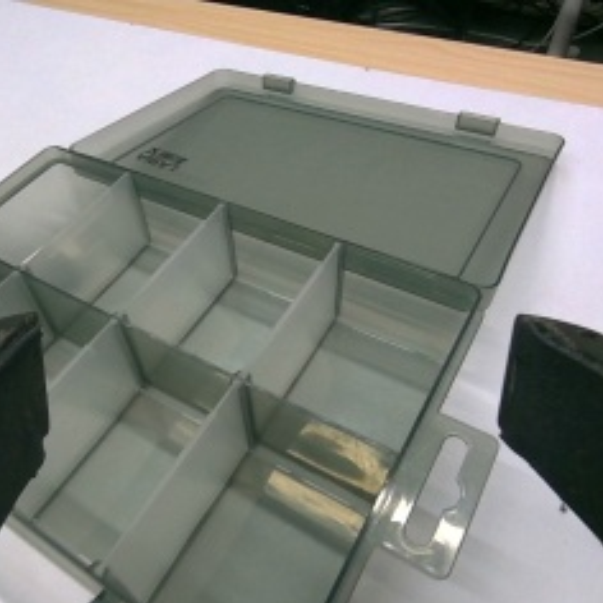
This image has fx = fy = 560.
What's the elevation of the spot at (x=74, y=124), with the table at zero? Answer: 0.0 cm
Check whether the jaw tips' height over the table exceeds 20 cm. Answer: No
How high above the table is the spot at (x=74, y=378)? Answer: 3.7 cm
